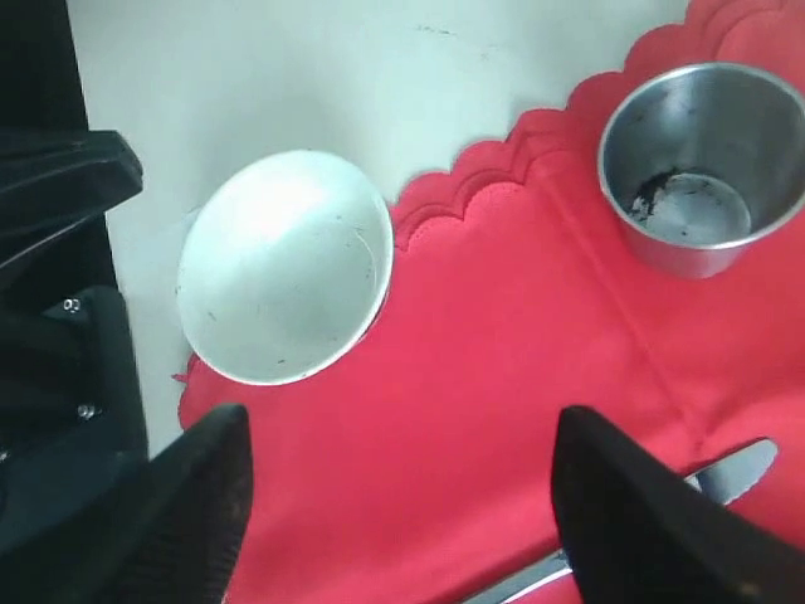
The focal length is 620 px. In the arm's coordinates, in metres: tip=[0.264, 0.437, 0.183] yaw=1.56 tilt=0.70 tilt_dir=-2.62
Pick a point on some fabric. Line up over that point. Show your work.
Fabric: pixel (404, 459)
Going straight down, the gripper lands at: (555, 437)
Error right in the image ~ -0.076 m
Error up in the image ~ -0.013 m
Image right, in the arm's axes = (cos(yaw), sin(yaw)) = (cos(1.56), sin(1.56)) = (0.011, 1.000)
Image up, in the arm's axes = (-sin(yaw), cos(yaw)) = (-1.000, 0.011)
Move = error right * image right + error up * image up = -0.076 * (0.011, 1.000) + (-0.013) * (-1.000, 0.011) = (0.012, -0.076) m
Target = tip + move = (0.264, 0.437) + (0.012, -0.076) = (0.276, 0.361) m
Distance to move = sqrt(0.012**2 + (-0.076)**2) = 0.077 m
Lined up before moving (within 0.02 m)? 0.077 >= 0.02, so no
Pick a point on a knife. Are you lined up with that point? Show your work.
Knife: pixel (736, 472)
Going straight down, the gripper lands at: (555, 437)
Error right in the image ~ 0.075 m
Error up in the image ~ -0.012 m
Image right, in the arm's axes = (cos(yaw), sin(yaw)) = (cos(1.56), sin(1.56)) = (0.011, 1.000)
Image up, in the arm's axes = (-sin(yaw), cos(yaw)) = (-1.000, 0.011)
Move = error right * image right + error up * image up = 0.075 * (0.011, 1.000) + (-0.012) * (-1.000, 0.011) = (0.013, 0.075) m
Target = tip + move = (0.264, 0.437) + (0.013, 0.075) = (0.277, 0.512) m
Distance to move = sqrt(0.013**2 + 0.075**2) = 0.076 m
Lined up (within 0.02 m)? 0.076 >= 0.02, so no
